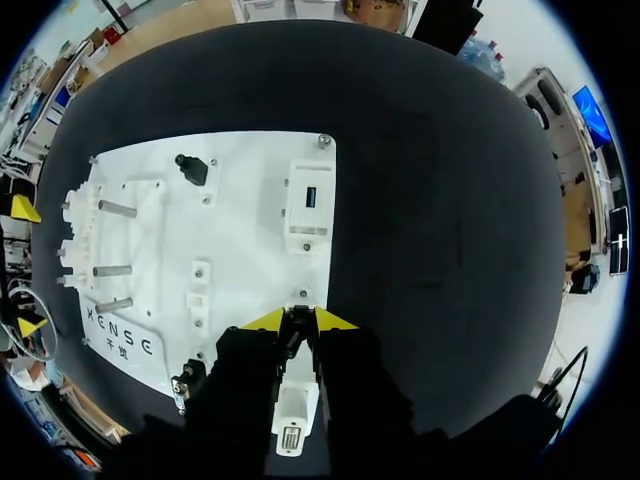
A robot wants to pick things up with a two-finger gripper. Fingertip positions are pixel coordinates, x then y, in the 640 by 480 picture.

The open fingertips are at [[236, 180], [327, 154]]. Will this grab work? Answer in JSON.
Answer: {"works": false, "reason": "slips"}

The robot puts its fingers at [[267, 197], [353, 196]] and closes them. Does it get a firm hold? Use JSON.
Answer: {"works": true}

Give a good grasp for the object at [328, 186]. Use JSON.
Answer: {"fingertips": [[272, 200], [348, 207]]}

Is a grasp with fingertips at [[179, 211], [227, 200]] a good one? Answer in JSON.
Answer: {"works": false, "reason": "misses"}

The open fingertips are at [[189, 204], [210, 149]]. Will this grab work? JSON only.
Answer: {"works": true}

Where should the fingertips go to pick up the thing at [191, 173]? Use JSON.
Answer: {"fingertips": [[201, 207], [203, 148]]}

